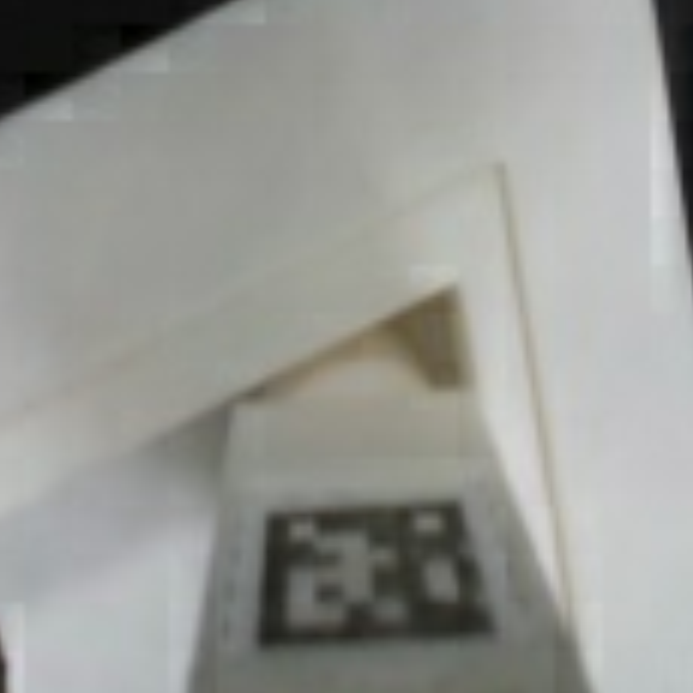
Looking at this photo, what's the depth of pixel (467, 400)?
11.5 centimeters
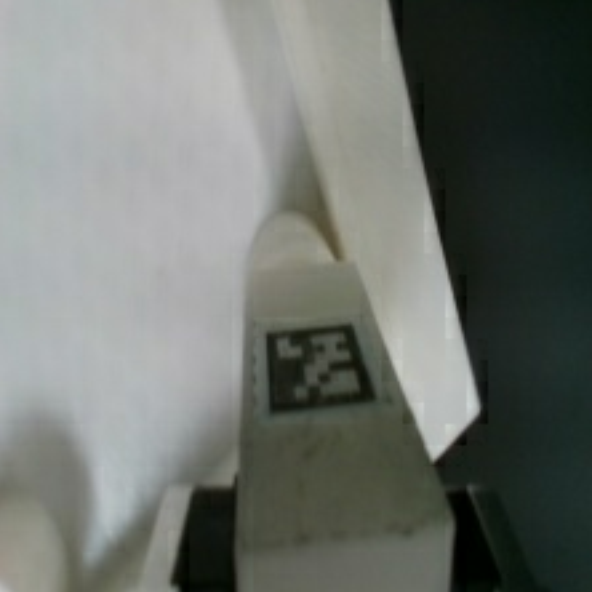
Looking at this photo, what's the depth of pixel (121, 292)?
14.3 centimeters
